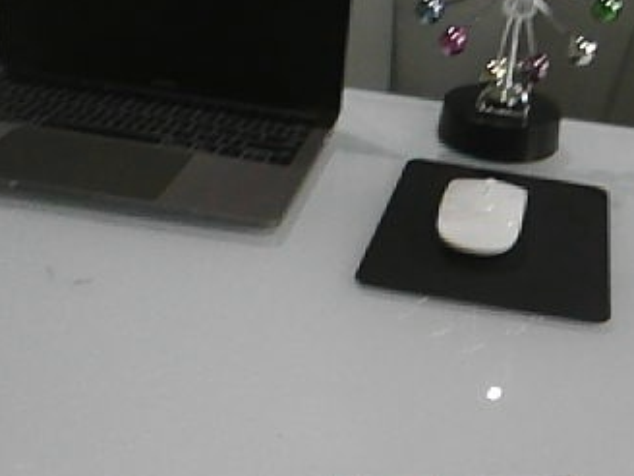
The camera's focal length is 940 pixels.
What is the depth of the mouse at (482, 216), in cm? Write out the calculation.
True size ≈ 5.6 cm
Opposite edges: (438, 207), (520, 224)
Size in the image = √((520 − 438)² + (224 − 207)²) = 84 px
Distance = focal length × true size ÷ size in the image = 940 × 5.6 ÷ 84 = 62.7 cm
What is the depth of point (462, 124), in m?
0.777
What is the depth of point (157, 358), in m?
0.515
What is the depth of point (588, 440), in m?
0.481
